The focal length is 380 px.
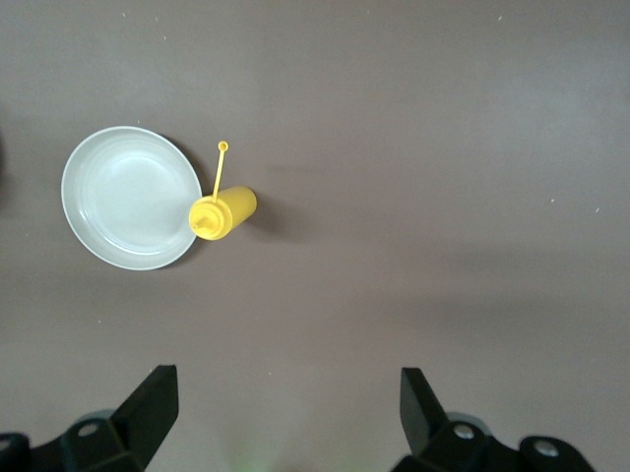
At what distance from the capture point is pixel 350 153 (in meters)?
0.519

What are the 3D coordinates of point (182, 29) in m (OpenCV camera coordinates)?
(-0.176, -0.273, 0.493)

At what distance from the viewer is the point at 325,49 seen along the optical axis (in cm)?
49.2

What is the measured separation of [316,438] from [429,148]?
0.487m

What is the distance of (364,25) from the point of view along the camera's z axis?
1.586 ft

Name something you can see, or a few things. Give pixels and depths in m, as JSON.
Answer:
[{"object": "yellow bottle", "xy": [223, 213], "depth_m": 0.395}]

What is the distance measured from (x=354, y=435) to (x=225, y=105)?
544 millimetres

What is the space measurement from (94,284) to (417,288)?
488 millimetres

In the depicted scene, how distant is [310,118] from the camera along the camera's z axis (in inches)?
20.12

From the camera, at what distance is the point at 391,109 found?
50.5cm

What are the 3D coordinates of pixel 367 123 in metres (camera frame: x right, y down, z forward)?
(0.067, -0.153, 0.509)

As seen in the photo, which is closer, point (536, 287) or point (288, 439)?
point (536, 287)

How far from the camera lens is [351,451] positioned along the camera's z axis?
0.625 metres

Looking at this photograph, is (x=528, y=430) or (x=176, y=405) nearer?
(x=176, y=405)

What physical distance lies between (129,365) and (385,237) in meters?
0.453

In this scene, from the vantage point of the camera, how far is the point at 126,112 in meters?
0.520

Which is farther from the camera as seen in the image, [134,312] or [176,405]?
[134,312]

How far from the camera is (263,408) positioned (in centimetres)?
61.4
